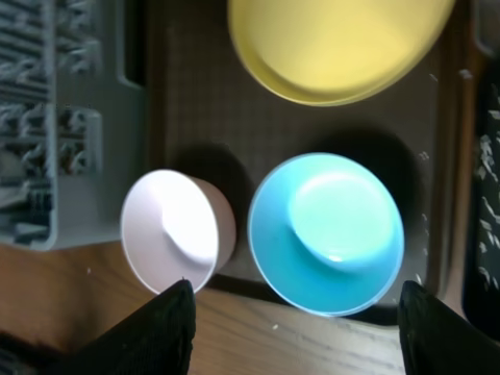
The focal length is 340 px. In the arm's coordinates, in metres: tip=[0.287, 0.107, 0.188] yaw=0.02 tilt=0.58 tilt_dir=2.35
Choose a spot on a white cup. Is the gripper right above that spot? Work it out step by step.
White cup: at (178, 222)
Going straight down, the gripper lands at: (390, 227)
Error right in the image: about -0.220 m
Error up in the image: about -0.011 m
Image right, in the arm's axes = (cos(yaw), sin(yaw)) = (cos(0.02), sin(0.02)) = (1.000, 0.020)
Image up, in the arm's axes = (-sin(yaw), cos(yaw)) = (-0.020, 1.000)
Move = error right * image right + error up * image up = -0.220 * (1.000, 0.020) + (-0.011) * (-0.020, 1.000) = (-0.220, -0.015) m
Goal = tip + move = (0.287, 0.107) + (-0.220, -0.015) = (0.067, 0.092) m
Distance to move = sqrt((-0.220)^2 + (-0.015)^2) = 0.221 m
Lined up (within 0.02 m)? 0.221 >= 0.02, so no
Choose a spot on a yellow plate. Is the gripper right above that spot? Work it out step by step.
Yellow plate: at (327, 50)
Going straight down, the gripper lands at: (390, 227)
Error right in the image: about -0.054 m
Error up in the image: about 0.145 m
Image right, in the arm's axes = (cos(yaw), sin(yaw)) = (cos(0.02), sin(0.02)) = (1.000, 0.020)
Image up, in the arm's axes = (-sin(yaw), cos(yaw)) = (-0.020, 1.000)
Move = error right * image right + error up * image up = -0.054 * (1.000, 0.020) + 0.145 * (-0.020, 1.000) = (-0.057, 0.144) m
Goal = tip + move = (0.287, 0.107) + (-0.057, 0.144) = (0.230, 0.251) m
Distance to move = sqrt((-0.057)^2 + 0.144^2) = 0.155 m
Lined up (within 0.02 m)? 0.155 >= 0.02, so no
